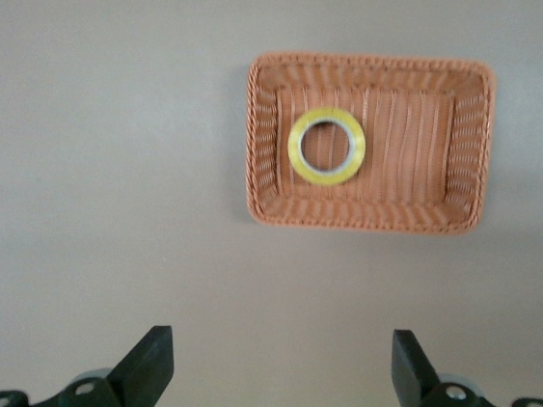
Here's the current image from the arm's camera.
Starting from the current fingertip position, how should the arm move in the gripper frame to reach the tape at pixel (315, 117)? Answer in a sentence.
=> Travel 2.3 centimeters to the right, 16.4 centimeters up and 41.5 centimeters forward.
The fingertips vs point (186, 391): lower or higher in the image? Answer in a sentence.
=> The fingertips are higher in the image.
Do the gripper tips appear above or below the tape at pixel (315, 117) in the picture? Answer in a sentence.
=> The gripper tips appear below the tape at pixel (315, 117) in the picture.
